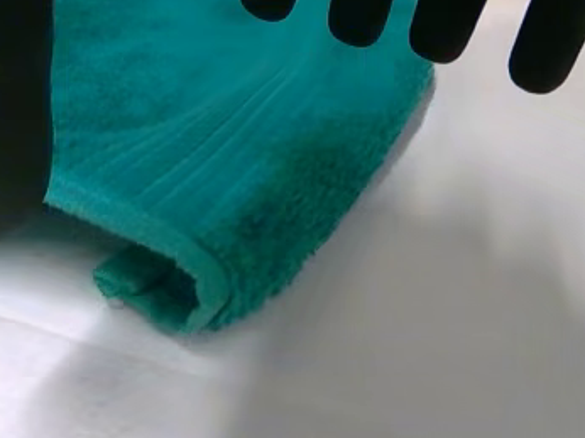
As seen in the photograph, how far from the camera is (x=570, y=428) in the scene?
0.199 meters

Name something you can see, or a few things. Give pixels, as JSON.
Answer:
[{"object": "green towel", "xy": [237, 190]}]

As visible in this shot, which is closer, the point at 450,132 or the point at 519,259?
the point at 519,259

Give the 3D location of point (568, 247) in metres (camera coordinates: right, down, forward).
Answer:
(0.105, 0.011, 0.257)

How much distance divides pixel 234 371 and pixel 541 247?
12.9 centimetres

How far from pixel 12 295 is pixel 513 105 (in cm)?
24.4

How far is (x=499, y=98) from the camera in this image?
13.15 inches

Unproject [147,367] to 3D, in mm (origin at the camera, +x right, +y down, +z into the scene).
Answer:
(-43, 44, 200)

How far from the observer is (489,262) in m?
0.246

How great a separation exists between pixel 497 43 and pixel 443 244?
0.605 ft

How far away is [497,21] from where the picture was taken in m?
0.411

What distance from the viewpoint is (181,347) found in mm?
208

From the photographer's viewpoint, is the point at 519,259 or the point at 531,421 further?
the point at 519,259

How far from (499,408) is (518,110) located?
0.174m

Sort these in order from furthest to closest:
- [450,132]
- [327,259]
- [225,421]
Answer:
[450,132] > [327,259] > [225,421]

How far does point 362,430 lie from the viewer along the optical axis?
0.192 metres

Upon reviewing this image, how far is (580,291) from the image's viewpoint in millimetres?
240

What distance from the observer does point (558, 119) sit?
32.5 cm
